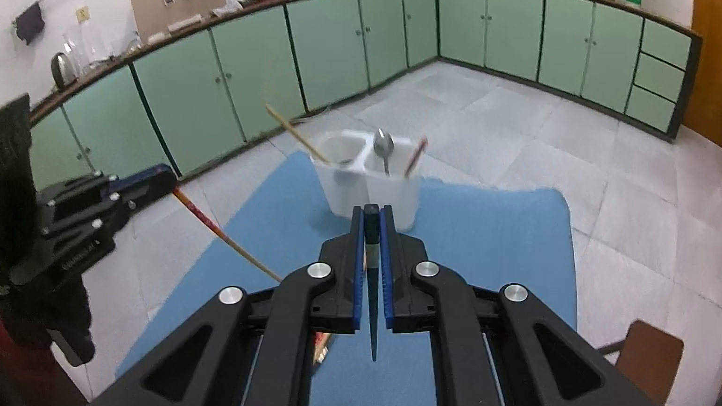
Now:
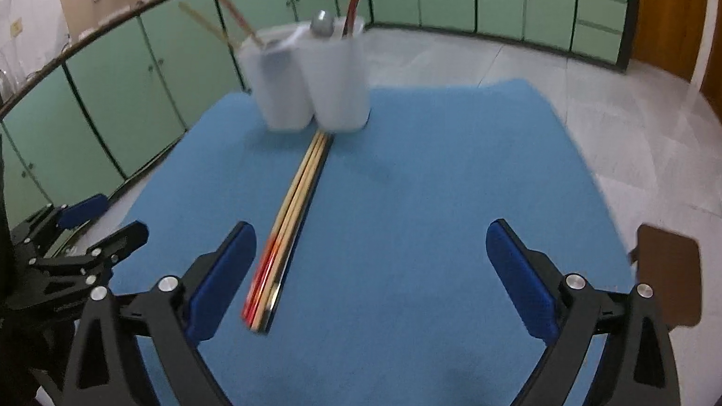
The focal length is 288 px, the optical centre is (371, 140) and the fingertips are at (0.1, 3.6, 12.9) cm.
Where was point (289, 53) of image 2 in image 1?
[358, 175]
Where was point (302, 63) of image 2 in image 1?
[367, 183]
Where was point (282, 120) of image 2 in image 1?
[344, 210]
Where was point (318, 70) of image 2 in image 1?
[379, 189]
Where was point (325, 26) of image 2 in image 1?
[385, 144]
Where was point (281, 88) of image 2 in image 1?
[347, 192]
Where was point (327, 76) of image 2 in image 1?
[385, 195]
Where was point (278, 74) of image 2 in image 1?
[346, 184]
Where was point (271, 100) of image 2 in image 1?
[337, 196]
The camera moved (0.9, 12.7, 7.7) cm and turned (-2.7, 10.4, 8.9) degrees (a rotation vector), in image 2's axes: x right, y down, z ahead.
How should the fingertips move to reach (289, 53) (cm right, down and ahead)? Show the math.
Same point in image 1: (358, 175)
Lens distortion: small
With the camera's turn undone = (358, 175) rotated by (2.7, -10.4, -8.9) degrees = (310, 168)
Parallax in y = 168 - 53 = 115 px
Pixels from centre = 168 - 140 = 28 px
Depth = (focal length * move down - pixels from centre * move ahead) / parallax = (288 * 12.7 - 28 * 7.7) / 115 = (3657.6 - 215.6) / 115 = 3442 / 115 = 29.9 cm
Right of the camera: about -9.0 cm
Down from the camera: about -9.5 cm
Offset = (right, down, depth) - fingertips = (-9.0, -9.5, 29.9) - (0.1, 3.6, 12.9) = (-9.1, -13.1, 17.0) cm
Between the fingers? no
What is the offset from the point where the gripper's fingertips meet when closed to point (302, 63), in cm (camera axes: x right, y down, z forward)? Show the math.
Same point in image 1: (367, 183)
Lens distortion: small
With the camera's turn undone = (367, 183) rotated by (2.7, -10.4, -8.9) degrees = (320, 174)
Parallax in y = 174 - 63 = 111 px
Pixels from centre = 174 - 140 = 34 px
Depth = (focal length * move down - pixels from centre * move ahead) / parallax = (288 * 12.7 - 34 * 7.7) / 111 = (3657.6 - 261.8) / 111 = 3395.8 / 111 = 30.6 cm
Right of the camera: about -7.6 cm
Down from the camera: about -8.6 cm
Offset = (right, down, depth) - fingertips = (-7.6, -8.6, 30.6) - (0.1, 3.6, 12.9) = (-7.7, -12.2, 17.7) cm
Between the fingers? no
